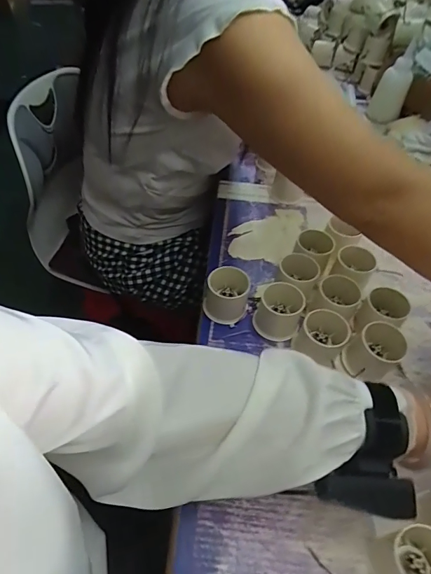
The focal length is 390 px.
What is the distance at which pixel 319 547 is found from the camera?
1.114 feet

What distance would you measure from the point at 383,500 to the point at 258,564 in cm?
12.1

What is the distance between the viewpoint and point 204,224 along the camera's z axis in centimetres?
75.9

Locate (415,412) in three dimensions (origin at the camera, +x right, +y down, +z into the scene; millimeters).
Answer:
(158, 100, 310)

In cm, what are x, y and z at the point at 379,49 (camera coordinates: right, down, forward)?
(35.6, -51.8, 89.9)

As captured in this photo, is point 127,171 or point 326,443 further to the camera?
point 127,171

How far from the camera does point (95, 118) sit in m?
0.577

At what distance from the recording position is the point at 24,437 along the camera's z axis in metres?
0.190

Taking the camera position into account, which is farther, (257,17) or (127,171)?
(127,171)

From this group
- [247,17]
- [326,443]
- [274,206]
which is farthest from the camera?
[274,206]

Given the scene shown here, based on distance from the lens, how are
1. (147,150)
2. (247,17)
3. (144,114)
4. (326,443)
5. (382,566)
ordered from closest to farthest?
(326,443) → (382,566) → (247,17) → (144,114) → (147,150)

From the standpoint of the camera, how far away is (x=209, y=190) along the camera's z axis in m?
0.699

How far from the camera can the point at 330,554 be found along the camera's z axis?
1.102 feet

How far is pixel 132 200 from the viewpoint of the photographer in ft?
2.083

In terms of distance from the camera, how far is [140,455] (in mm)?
270

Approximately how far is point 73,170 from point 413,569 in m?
0.948

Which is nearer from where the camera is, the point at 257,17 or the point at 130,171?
the point at 257,17

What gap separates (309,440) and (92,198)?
1.857 feet

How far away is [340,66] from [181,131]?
0.633 meters

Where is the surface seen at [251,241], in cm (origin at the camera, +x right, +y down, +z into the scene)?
(5.3, -6.8, 59.4)

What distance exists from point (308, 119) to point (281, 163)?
0.055 metres

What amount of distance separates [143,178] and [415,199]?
0.398m

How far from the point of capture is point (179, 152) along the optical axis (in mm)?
578
